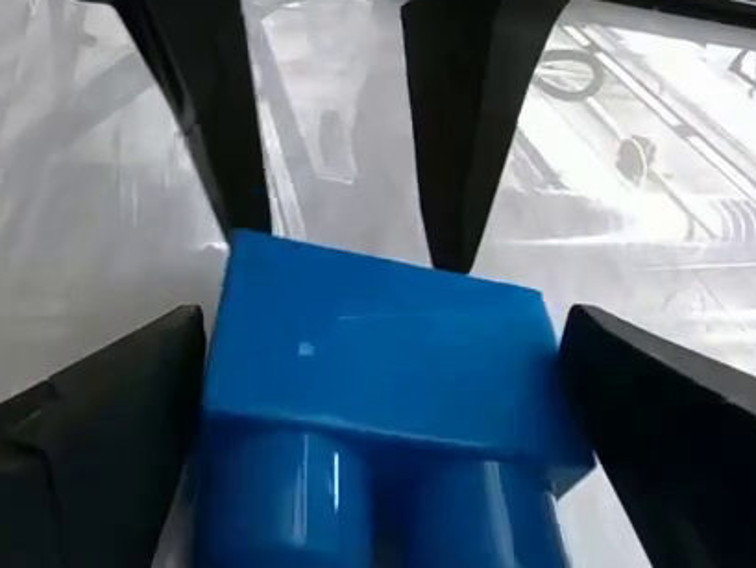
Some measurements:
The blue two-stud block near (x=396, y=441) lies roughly 29 mm from the fingertips.
